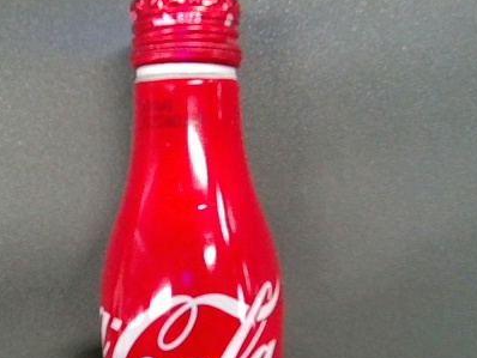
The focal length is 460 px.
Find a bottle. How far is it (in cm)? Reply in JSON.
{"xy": [192, 287], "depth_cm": 10.4}
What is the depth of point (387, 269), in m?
0.156
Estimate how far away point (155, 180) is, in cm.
10.7
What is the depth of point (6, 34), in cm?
13.7
